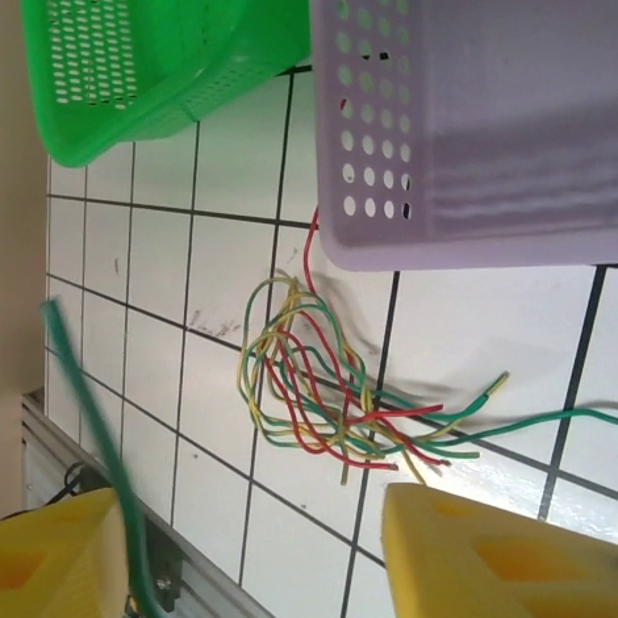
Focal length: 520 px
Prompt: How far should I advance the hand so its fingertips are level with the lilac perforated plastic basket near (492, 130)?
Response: approx. 7.8 in

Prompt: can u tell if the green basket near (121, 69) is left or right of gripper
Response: left

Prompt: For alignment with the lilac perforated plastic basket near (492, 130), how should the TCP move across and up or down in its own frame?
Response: right: 4.6 in; up: 1.7 in

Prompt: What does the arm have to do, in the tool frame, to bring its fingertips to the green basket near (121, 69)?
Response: left: 4.4 in; up: 2.7 in; forward: 16.9 in

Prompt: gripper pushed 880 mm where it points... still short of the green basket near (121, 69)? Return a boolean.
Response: false

